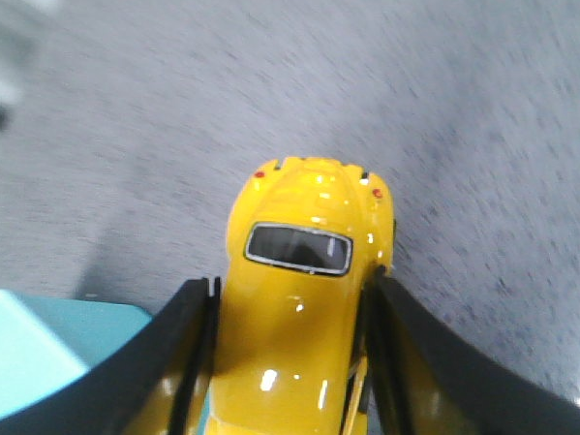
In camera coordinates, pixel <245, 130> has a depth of 31.6 cm.
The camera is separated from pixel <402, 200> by 26.9 cm.
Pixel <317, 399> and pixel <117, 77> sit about 33.0 cm from each other.
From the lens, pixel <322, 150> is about 29.2 cm away.
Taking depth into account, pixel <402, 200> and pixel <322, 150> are 5.8 cm apart.
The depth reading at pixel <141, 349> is 8.4 cm.
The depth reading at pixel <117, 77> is 36.8 cm.
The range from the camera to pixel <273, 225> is 11.7 cm.
